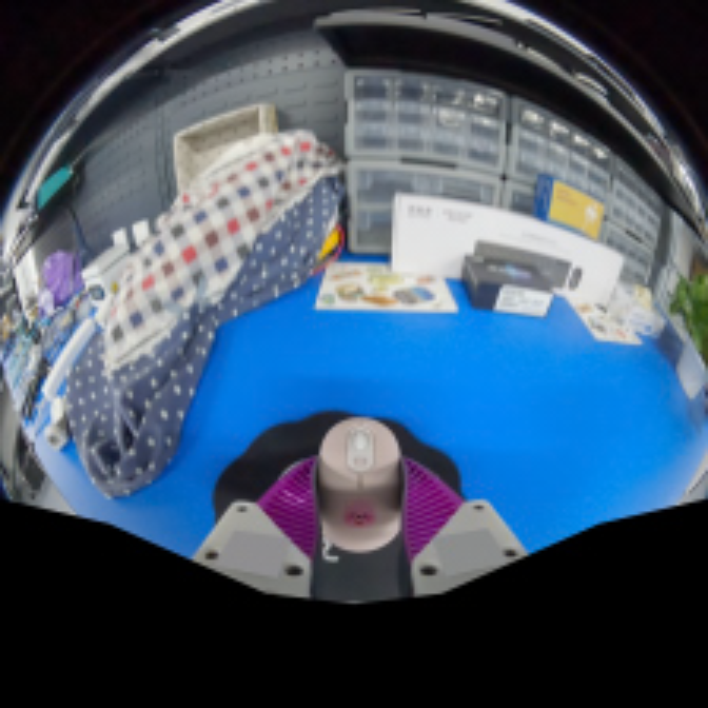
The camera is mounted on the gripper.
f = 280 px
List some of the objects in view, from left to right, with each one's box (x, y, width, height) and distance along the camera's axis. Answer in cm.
- navy polka dot cloth: [66, 177, 279, 322], 20.6 cm
- checkered cloth: [104, 130, 237, 243], 30.4 cm
- black mouse pad: [212, 411, 249, 111], 23.7 cm
- purple object: [259, 458, 57, 101], 10.0 cm
- sticker sheet: [316, 262, 142, 51], 44.7 cm
- clear plastic drawer cabinet: [348, 161, 151, 92], 43.0 cm
- white cardboard box: [392, 193, 231, 114], 41.8 cm
- purple object: [401, 458, 64, 101], 9.8 cm
- small black box: [461, 256, 92, 60], 36.3 cm

